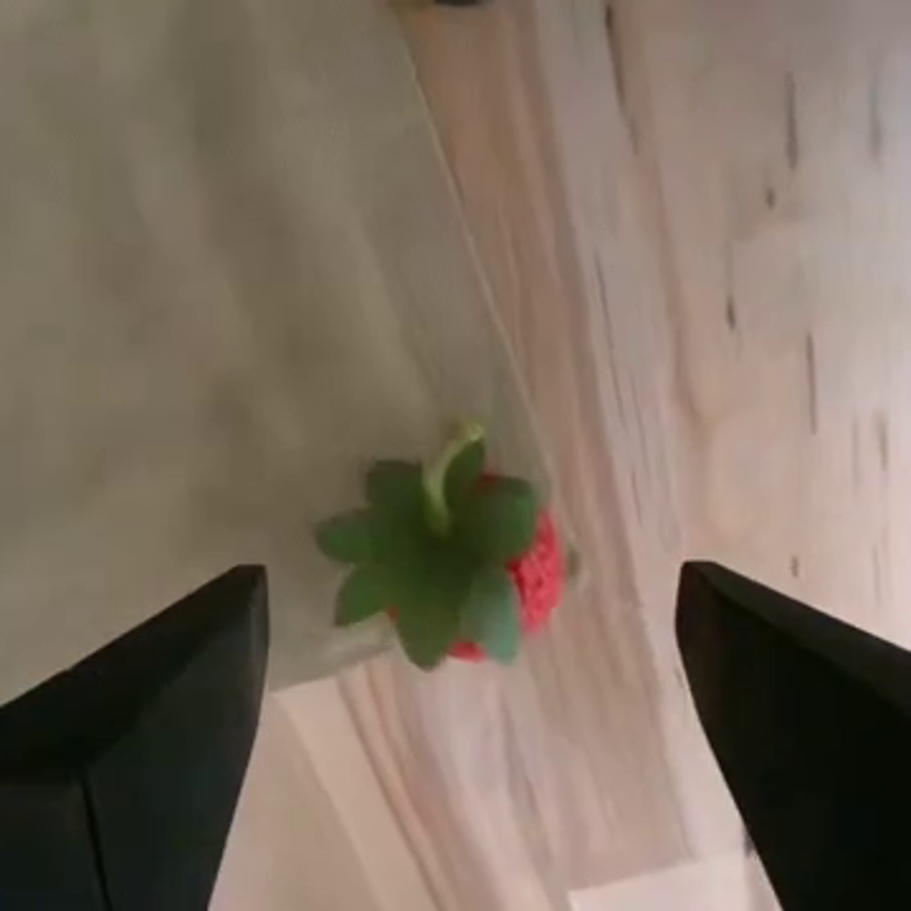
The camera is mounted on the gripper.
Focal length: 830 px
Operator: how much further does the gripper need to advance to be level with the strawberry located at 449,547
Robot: 0.9 inches
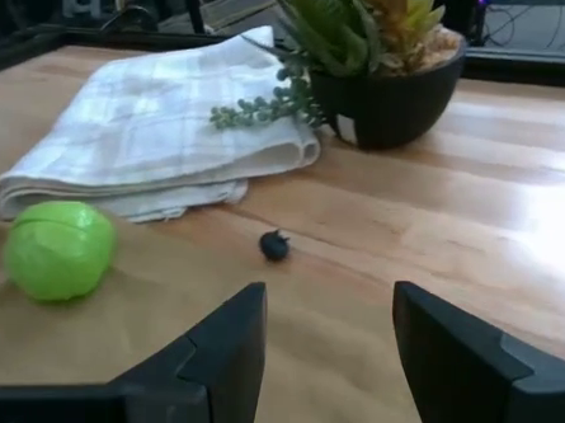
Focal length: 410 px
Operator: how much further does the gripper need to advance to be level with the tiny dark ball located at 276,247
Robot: 3.8 inches
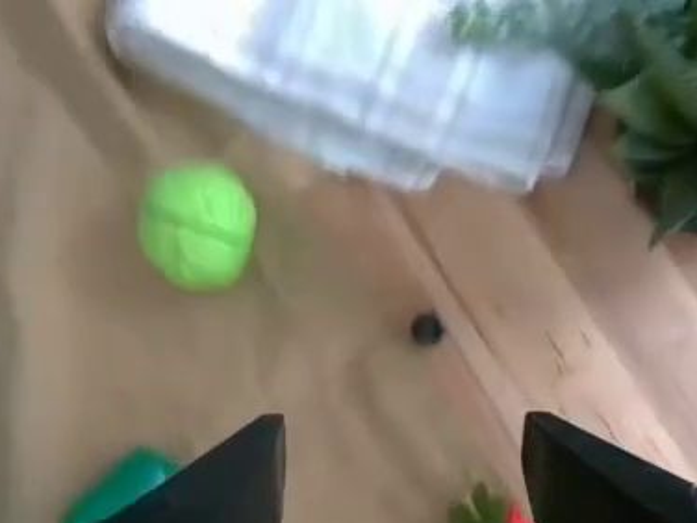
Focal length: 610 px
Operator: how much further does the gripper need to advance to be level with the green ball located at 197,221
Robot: 5.7 inches
